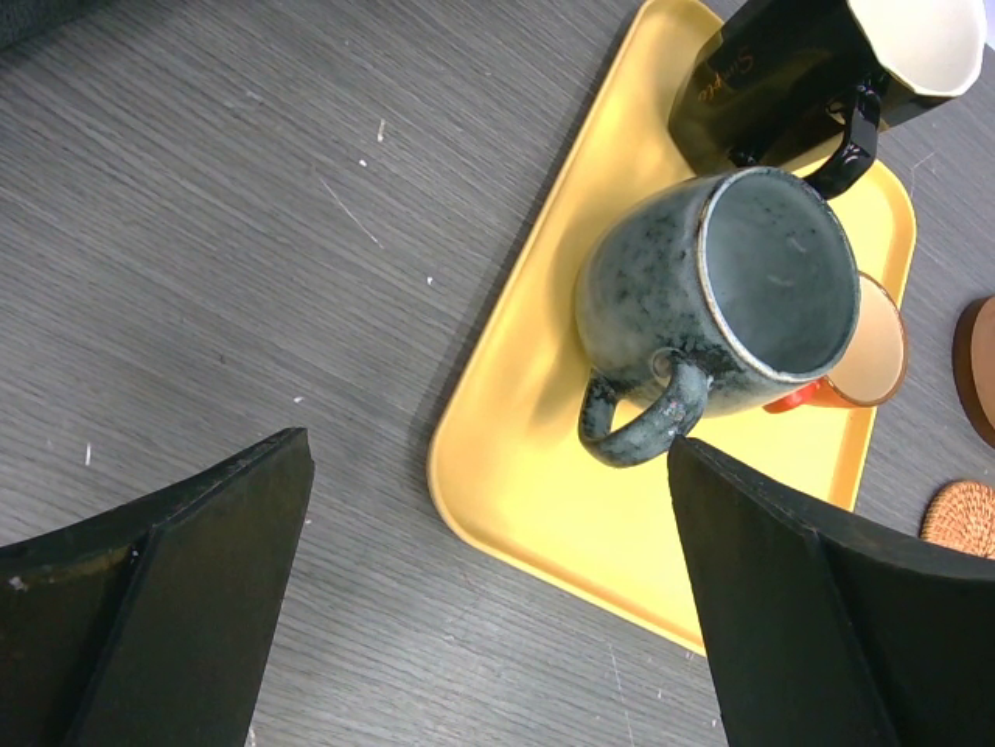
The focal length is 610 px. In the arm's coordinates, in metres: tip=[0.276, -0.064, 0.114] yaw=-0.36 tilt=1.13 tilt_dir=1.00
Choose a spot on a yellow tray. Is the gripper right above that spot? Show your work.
Yellow tray: pixel (516, 486)
Spot straight below the gripper: (382, 463)
Offset right in the image ≈ 0.058 m
Offset up in the image ≈ -0.008 m
Image right, in the arm's axes = (cos(yaw), sin(yaw)) = (cos(-0.36), sin(-0.36)) = (0.936, -0.352)
Image up, in the arm's axes = (-sin(yaw), cos(yaw)) = (0.352, 0.936)
Move = offset right × image right + offset up × image up = 0.058 × (0.936, -0.352) + (-0.008) × (0.352, 0.936) = (0.051, -0.028) m
Goal = tip + move = (0.276, -0.064) + (0.051, -0.028) = (0.327, -0.092) m
Length of the move = √(0.051² + (-0.028)²) = 0.058 m
Lined up (within 0.02 m)? 0.058 ≥ 0.02, so no
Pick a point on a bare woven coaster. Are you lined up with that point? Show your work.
Bare woven coaster: pixel (958, 522)
Spot straight below the gripper: (382, 463)
Offset right in the image ≈ 0.347 m
Offset up in the image ≈ -0.024 m
Image right, in the arm's axes = (cos(yaw), sin(yaw)) = (cos(-0.36), sin(-0.36)) = (0.936, -0.352)
Image up, in the arm's axes = (-sin(yaw), cos(yaw)) = (0.352, 0.936)
Move = offset right × image right + offset up × image up = 0.347 × (0.936, -0.352) + (-0.024) × (0.352, 0.936) = (0.316, -0.145) m
Goal = tip + move = (0.276, -0.064) + (0.316, -0.145) = (0.592, -0.209) m
Length of the move = √(0.316² + (-0.145)²) = 0.348 m
Lined up (within 0.02 m)? 0.348 ≥ 0.02, so no
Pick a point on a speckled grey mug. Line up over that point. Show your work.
Speckled grey mug: pixel (731, 252)
Spot straight below the gripper: (382, 463)
Offset right in the image ≈ 0.141 m
Offset up in the image ≈ 0.095 m
Image right, in the arm's axes = (cos(yaw), sin(yaw)) = (cos(-0.36), sin(-0.36)) = (0.936, -0.352)
Image up, in the arm's axes = (-sin(yaw), cos(yaw)) = (0.352, 0.936)
Move = offset right × image right + offset up × image up = 0.141 × (0.936, -0.352) + 0.095 × (0.352, 0.936) = (0.165, 0.039) m
Goal = tip + move = (0.276, -0.064) + (0.165, 0.039) = (0.441, -0.025) m
Length of the move = √(0.165² + 0.039²) = 0.170 m
Lined up before the move (within 0.02 m)? 0.170 ≥ 0.02, so no
